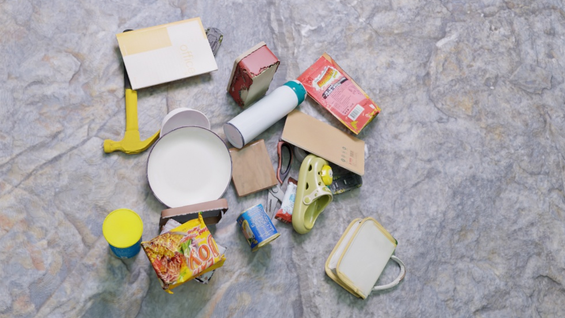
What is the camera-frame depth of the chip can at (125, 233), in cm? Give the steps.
Opposite edges: (123, 208), (123, 259)
Real span parallel to the image plane: about 10.0 cm
Span in the image = 259 - 208 = 51 px
Focal length: about 530 px
Depth = focal length * real span / span in the image = 530 * 10.0 / 51 = 103.9 cm
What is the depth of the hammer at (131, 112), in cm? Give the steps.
Opposite edges: (127, 72), (104, 153)
Real span parallel to the image plane: about 19.2 cm
Span in the image = sqrt((127 - 104)^2 + (153 - 72)^2) = 84 px
Depth = focal length * real span / span in the image = 530 * 19.2 / 84 = 121.1 cm
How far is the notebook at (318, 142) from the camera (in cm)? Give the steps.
Opposite edges: (284, 123), (364, 159)
Real span parallel to the image plane: about 20.6 cm
Span in the image = sqrt((364 - 284)^2 + (159 - 123)^2) = 88 px
Depth = focal length * real span / span in the image = 530 * 20.6 / 88 = 124.1 cm
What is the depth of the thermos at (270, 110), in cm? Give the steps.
Opposite edges: (227, 140), (302, 85)
Real span parallel to the image plane: about 21.8 cm
Span in the image = sqrt((302 - 227)^2 + (140 - 85)^2) = 93 px
Depth = focal length * real span / span in the image = 530 * 21.8 / 93 = 124.2 cm
